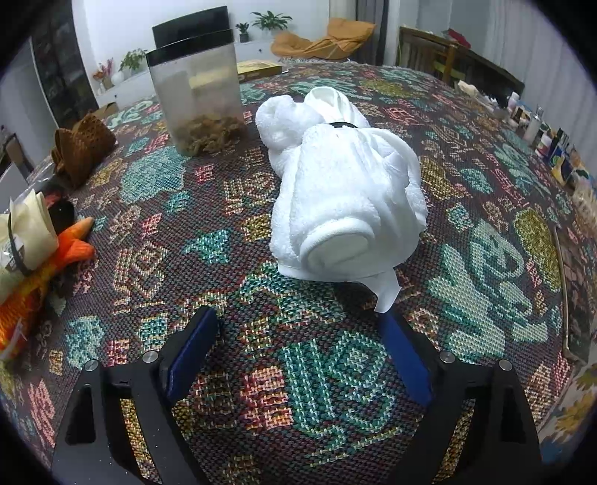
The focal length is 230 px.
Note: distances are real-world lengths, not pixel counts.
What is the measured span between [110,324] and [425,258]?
21.4 centimetres

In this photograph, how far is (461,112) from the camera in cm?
29.5

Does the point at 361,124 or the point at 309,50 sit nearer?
the point at 361,124

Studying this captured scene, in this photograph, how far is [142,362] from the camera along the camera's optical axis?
63mm

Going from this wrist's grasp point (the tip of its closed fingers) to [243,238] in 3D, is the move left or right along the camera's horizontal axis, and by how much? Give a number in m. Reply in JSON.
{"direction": "left", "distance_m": 0.034}

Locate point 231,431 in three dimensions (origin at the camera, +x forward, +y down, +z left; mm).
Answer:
(82, 89, 31)

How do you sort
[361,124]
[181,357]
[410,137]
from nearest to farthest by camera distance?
[181,357] → [361,124] → [410,137]

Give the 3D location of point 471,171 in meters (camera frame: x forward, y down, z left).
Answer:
(0.190, -0.084, -0.194)

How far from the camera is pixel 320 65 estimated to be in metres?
0.41

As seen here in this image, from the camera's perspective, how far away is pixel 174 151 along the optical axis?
213 millimetres

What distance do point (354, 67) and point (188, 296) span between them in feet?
1.92

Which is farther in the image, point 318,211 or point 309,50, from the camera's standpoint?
point 309,50

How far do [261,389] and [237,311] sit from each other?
4.4cm

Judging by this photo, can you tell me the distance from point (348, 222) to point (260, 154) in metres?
0.15

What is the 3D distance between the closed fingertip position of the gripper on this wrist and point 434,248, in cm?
10.0

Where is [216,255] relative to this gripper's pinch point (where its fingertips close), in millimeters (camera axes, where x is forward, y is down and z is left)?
(9, -31, 50)

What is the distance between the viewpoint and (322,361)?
0.10 meters

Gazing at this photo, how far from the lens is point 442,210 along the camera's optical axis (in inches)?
6.05

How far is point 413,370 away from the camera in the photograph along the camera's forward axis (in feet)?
0.23

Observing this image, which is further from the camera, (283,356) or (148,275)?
(148,275)

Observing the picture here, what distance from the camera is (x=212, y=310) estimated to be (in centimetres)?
10.6

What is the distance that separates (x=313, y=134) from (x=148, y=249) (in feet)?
0.44

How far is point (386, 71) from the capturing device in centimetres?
41.5

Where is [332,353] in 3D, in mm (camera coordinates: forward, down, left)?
(105, 53, -18)

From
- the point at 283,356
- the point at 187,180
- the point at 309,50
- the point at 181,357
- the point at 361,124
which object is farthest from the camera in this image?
the point at 309,50

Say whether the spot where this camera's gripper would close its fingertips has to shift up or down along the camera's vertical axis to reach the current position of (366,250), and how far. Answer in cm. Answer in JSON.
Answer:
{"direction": "up", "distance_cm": 3.5}

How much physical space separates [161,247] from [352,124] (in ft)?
0.50
